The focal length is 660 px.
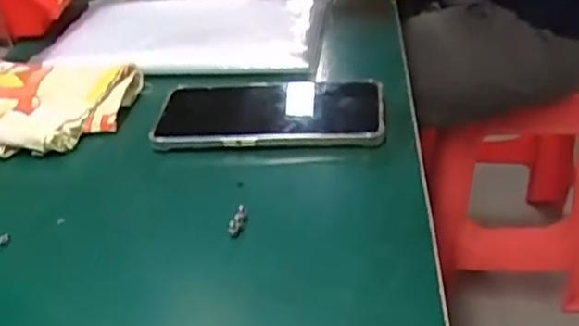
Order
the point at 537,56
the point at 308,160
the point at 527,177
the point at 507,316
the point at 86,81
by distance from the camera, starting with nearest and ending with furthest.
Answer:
1. the point at 308,160
2. the point at 86,81
3. the point at 537,56
4. the point at 507,316
5. the point at 527,177

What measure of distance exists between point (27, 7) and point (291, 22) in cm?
26.0

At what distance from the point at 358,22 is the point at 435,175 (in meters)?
0.506

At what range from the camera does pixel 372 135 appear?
0.459m

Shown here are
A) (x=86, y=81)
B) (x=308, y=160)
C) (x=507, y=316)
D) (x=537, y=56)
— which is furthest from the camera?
(x=507, y=316)

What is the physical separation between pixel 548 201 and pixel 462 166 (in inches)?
22.49

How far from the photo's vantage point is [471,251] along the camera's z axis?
1234 millimetres

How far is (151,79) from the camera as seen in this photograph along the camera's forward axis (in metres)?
0.564

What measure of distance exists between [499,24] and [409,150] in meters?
0.608

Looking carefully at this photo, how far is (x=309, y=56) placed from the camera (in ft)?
1.871

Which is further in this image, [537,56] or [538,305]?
[538,305]

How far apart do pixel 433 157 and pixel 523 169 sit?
528mm

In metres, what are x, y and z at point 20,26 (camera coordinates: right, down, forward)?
(-0.268, -0.136, 0.659)

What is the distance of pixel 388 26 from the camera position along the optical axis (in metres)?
0.683

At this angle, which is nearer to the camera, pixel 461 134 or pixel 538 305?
pixel 461 134

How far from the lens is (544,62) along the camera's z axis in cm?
102.8

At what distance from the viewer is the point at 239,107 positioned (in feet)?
1.829

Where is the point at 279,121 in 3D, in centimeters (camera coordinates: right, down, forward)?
(-0.9, -3.4, 55.5)

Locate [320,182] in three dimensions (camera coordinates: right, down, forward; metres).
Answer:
(0.020, 0.014, 0.439)

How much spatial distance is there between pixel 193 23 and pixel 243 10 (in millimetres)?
56

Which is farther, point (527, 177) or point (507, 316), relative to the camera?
point (527, 177)

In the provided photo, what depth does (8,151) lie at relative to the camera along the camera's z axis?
0.491 metres

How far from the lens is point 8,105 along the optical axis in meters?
0.516
